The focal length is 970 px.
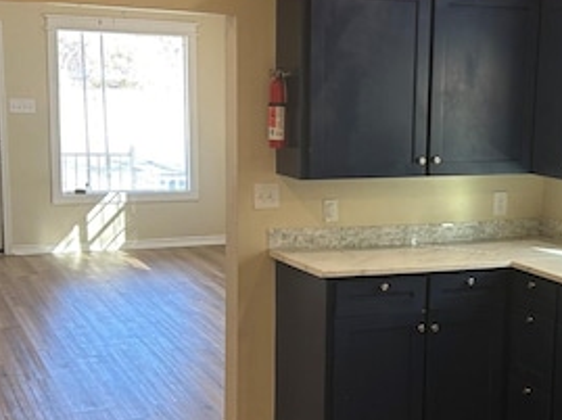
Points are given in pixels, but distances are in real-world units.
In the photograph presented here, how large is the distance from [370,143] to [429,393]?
114cm

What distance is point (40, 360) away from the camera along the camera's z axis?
605 centimetres

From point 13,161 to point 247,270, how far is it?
5345 mm

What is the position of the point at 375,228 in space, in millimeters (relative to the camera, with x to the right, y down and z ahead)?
(450, 90, 4612)

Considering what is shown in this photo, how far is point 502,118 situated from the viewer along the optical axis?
450 centimetres

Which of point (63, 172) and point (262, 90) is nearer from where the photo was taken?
point (262, 90)

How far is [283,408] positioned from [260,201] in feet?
3.15

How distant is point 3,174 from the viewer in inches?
364

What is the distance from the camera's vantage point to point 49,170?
9380 mm

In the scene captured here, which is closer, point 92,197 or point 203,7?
point 203,7

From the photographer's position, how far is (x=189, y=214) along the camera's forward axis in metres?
9.94

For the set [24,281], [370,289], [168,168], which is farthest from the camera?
[168,168]

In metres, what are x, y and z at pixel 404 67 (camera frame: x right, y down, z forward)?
(0.55, -0.63, 4.28)

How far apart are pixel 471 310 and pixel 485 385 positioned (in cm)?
38

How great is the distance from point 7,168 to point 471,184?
561 centimetres

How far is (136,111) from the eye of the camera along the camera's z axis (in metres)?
9.68

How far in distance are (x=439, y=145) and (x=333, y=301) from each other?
93cm

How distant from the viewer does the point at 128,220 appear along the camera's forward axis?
32.0 ft

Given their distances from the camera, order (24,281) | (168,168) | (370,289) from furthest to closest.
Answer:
(168,168) → (24,281) → (370,289)

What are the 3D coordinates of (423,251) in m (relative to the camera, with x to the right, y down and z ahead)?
(0.66, 0.19, 4.46)

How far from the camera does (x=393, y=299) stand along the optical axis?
13.5 ft

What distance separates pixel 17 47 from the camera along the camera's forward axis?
360 inches
